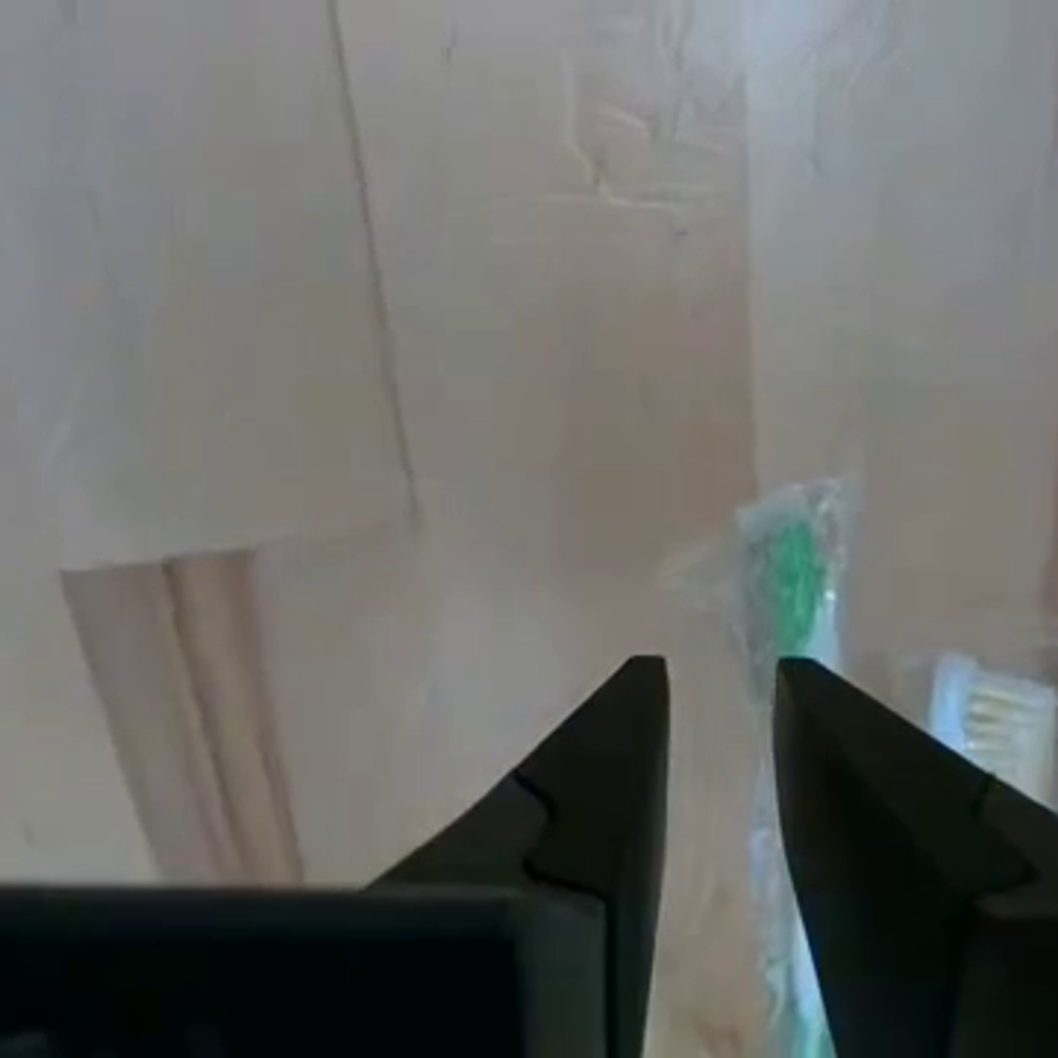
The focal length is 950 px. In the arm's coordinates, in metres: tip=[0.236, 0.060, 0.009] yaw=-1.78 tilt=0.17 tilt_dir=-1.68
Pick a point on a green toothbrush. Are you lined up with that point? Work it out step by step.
Green toothbrush: at (789, 577)
Going straight down, the gripper lands at: (680, 608)
Gap right in the image ≈ 0.014 m
Gap up in the image ≈ 0.004 m
Image right, in the arm's axes = (cos(yaw), sin(yaw)) = (cos(-1.78), sin(-1.78)) = (-0.208, -0.978)
Image up, in the arm's axes = (-sin(yaw), cos(yaw)) = (0.978, -0.208)
Move = gap right × image right + gap up × image up = 0.014 × (-0.208, -0.978) + 0.004 × (0.978, -0.208) = (0.001, -0.015) m
Target = tip + move = (0.236, 0.060) + (0.001, -0.015) = (0.237, 0.045) m
Distance to move = √(0.001² + (-0.015)²) = 0.015 m
Lined up (within 0.02 m)? 0.015 < 0.02, so yes
